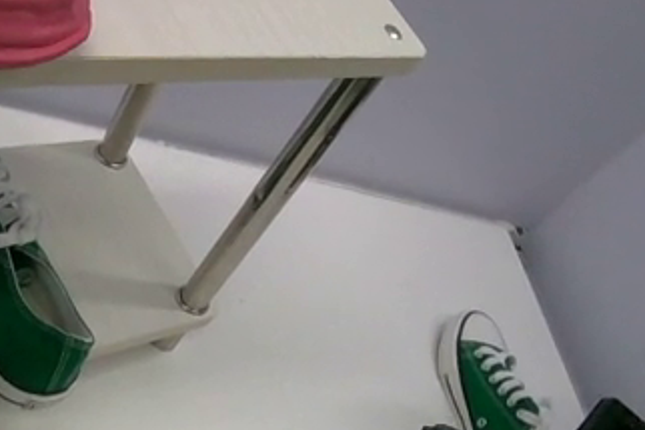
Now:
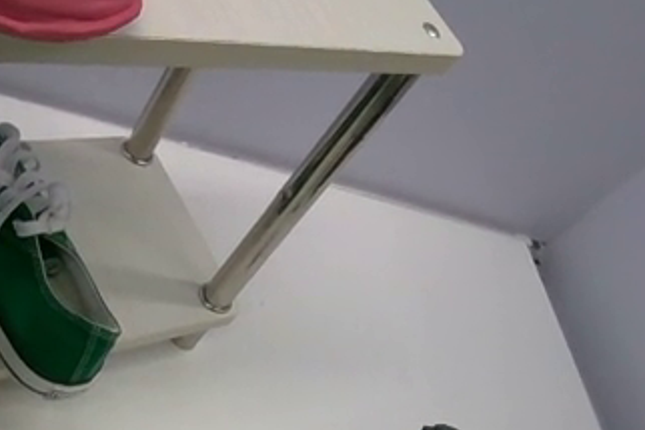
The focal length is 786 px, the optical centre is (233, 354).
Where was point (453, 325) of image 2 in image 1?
[434, 315]
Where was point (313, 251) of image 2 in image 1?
[292, 246]
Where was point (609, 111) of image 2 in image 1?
[584, 97]
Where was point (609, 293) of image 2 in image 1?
[590, 277]
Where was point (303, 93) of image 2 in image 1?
[276, 89]
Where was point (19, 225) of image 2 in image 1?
out of view
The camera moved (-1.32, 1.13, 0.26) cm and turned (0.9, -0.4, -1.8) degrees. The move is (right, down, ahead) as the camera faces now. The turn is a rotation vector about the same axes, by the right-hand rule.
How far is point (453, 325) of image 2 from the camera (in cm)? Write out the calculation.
Same point in image 1: (434, 315)
Lens distortion: small
Corrected for the turn = (434, 315) rotated by (-0.9, 0.4, 1.8) degrees = (441, 334)
Disparity in x = 441 - 453 = -12 px
Pixels from centre = 441 - 233 = 208 px
Depth = (focal length * move right - pixels from centre * move ahead) / disparity = (786 * (-1.32) - 208 * 0.26) / (-12) = (-1037.52 - 54.08) / (-12) = -1091.6 / (-12) = 91.0 cm
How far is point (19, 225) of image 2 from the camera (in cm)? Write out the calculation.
Same point in image 1: out of view, so can't triangulate
Estimated depth ~ 50.6 cm
